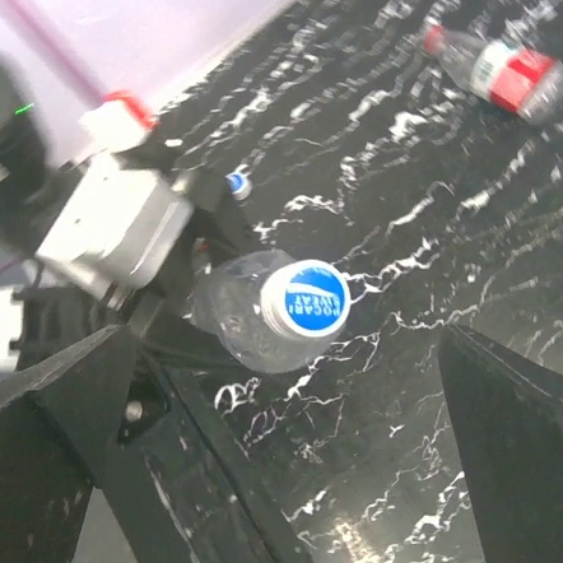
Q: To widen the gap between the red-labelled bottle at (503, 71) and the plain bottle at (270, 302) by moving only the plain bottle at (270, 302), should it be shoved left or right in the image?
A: left
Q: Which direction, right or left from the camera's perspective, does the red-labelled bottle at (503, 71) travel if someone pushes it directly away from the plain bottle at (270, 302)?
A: right
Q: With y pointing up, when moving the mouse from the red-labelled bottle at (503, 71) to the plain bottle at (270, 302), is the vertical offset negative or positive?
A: negative
